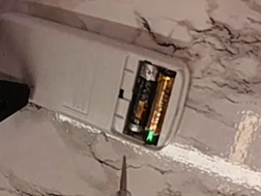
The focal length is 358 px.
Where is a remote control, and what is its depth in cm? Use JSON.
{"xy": [68, 73], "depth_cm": 21.2}
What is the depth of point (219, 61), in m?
0.188
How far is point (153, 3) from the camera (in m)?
0.195
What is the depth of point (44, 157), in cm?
26.3
